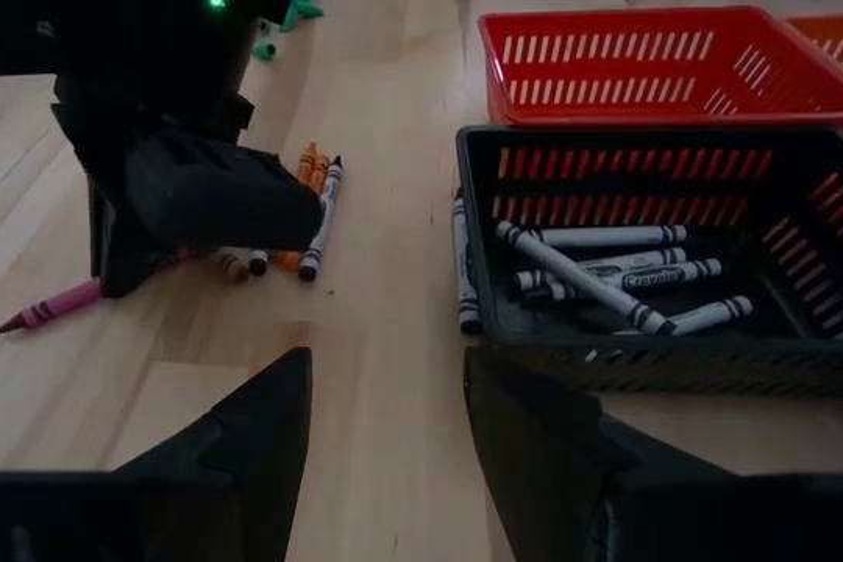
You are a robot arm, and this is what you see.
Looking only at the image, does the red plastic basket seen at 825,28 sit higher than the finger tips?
Yes.
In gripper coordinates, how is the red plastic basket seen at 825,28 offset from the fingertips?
Right 0.241 m, then up 0.092 m, then forward 0.202 m.
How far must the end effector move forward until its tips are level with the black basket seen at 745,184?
0.129 m.
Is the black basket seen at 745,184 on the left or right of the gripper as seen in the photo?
Right.
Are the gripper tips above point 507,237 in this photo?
No.
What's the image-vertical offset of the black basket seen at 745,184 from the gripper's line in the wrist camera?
Up 0.021 m.
